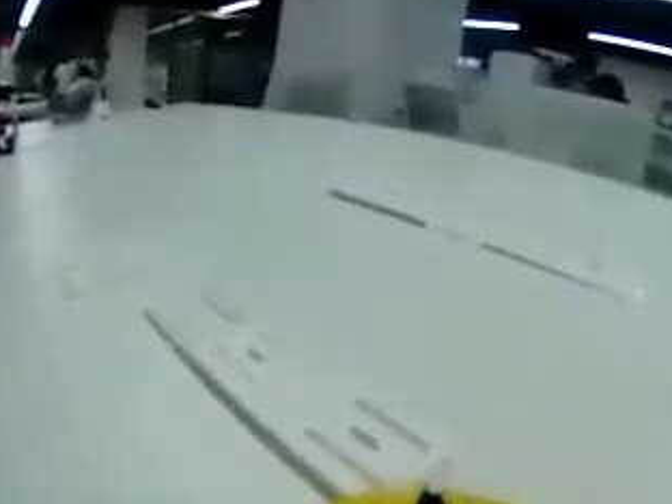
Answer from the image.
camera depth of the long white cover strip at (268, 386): 166 millimetres
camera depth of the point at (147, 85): 4718 millimetres
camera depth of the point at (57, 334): 183 millimetres
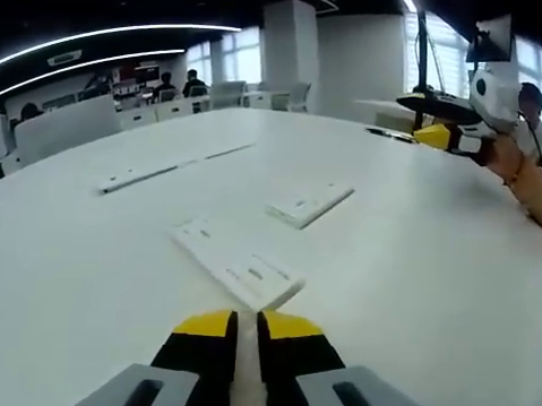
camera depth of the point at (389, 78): 3548 millimetres
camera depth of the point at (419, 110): 321 millimetres
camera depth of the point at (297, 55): 3560 millimetres
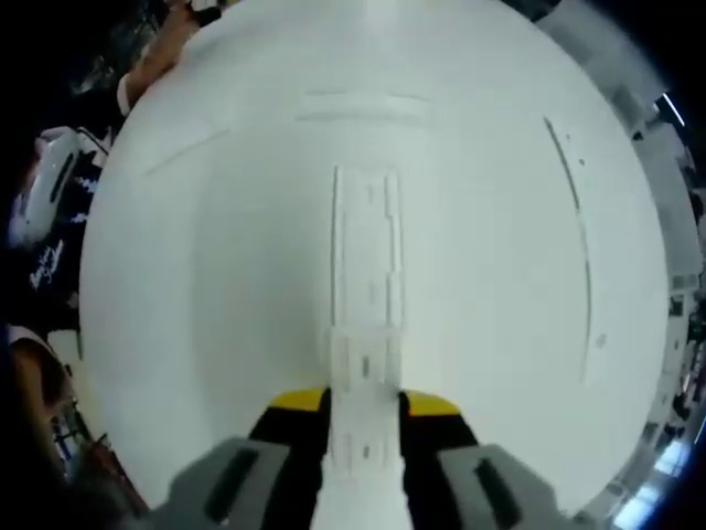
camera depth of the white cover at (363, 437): 111 millimetres
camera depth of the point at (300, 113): 132 millimetres
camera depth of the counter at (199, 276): 120 millimetres
